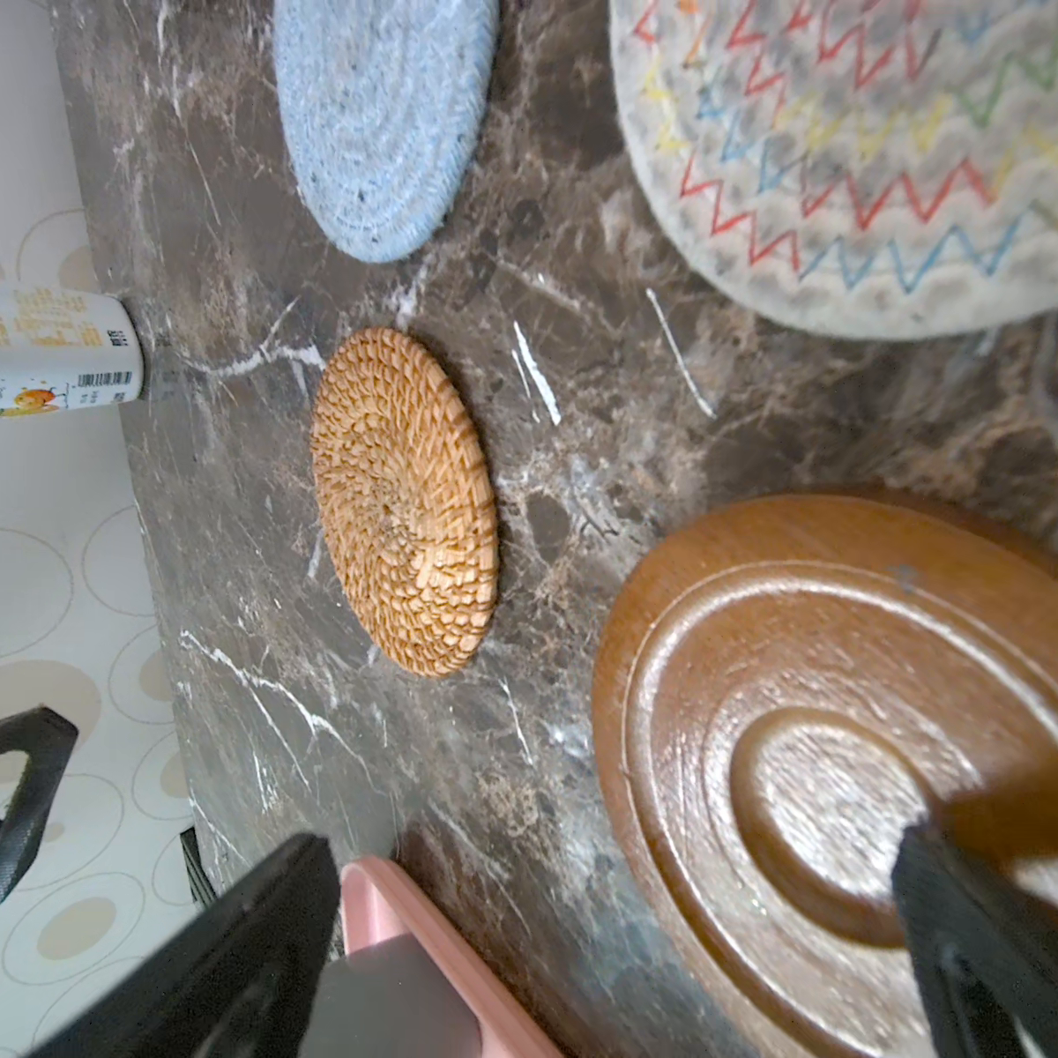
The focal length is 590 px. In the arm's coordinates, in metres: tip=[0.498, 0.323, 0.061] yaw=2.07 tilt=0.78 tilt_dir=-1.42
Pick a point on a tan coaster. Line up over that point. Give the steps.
Tan coaster: at (397, 453)
Where the gripper would land: (706, 780)
Offset right in the image ≈ -0.117 m
Offset up in the image ≈ 0.049 m
Image right, in the arm's axes = (cos(yaw), sin(yaw)) = (cos(2.07), sin(2.07)) = (-0.479, 0.878)
Image up, in the arm's axes = (-sin(yaw), cos(yaw)) = (-0.878, -0.479)
Move = offset right * image right + offset up * image up = -0.117 * (-0.479, 0.878) + 0.049 * (-0.878, -0.479) = (0.013, -0.126) m
Target = tip + move = (0.498, 0.323) + (0.013, -0.126) = (0.511, 0.197) m
Length of the move = sqrt(0.013^2 + (-0.126)^2) = 0.127 m
Lined up before the move (within 0.02 m)? 0.127 >= 0.02, so no
